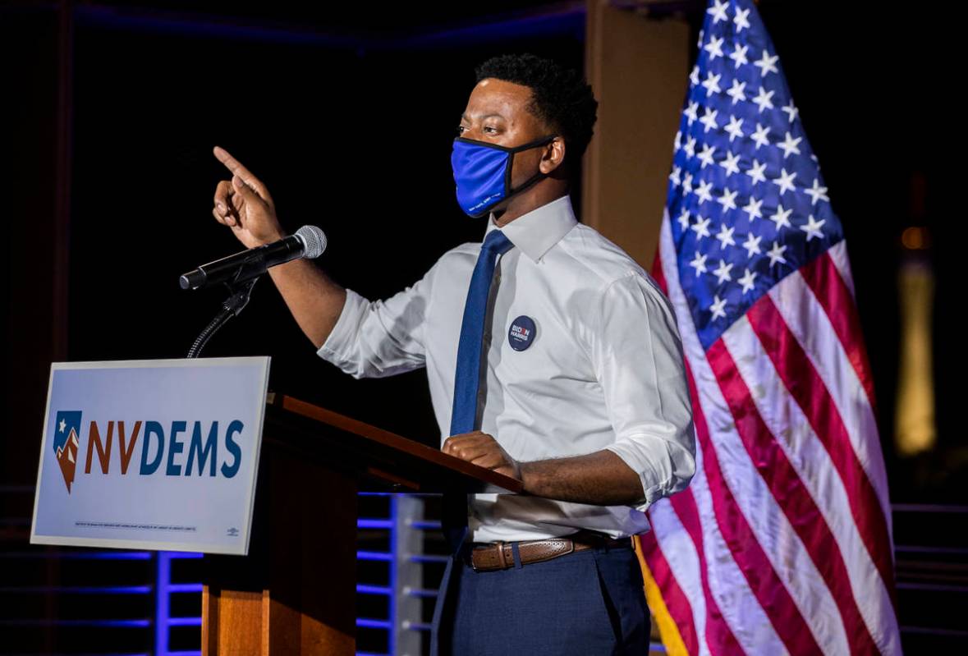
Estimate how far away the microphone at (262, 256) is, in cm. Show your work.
Opposite edges: (179, 286), (326, 237)
Physical size across the view ≈ 23.0 cm
Size in pixels = √((326 − 179)² + (286 − 237)²) = 155 px
Focal length ≈ 4170 px
Distance = focal length × physical size ÷ size in pixels = 4170 × 23.0 ÷ 155 = 618.8 cm
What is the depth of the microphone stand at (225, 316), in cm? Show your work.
Opposite edges: (259, 277), (186, 357)
Physical size across the view ≈ 15.9 cm
Size in pixels = √((259 − 186)² + (357 − 277)²) = 108 px
Distance = focal length × physical size ÷ size in pixels = 4170 × 15.9 ÷ 108 = 613.9 cm
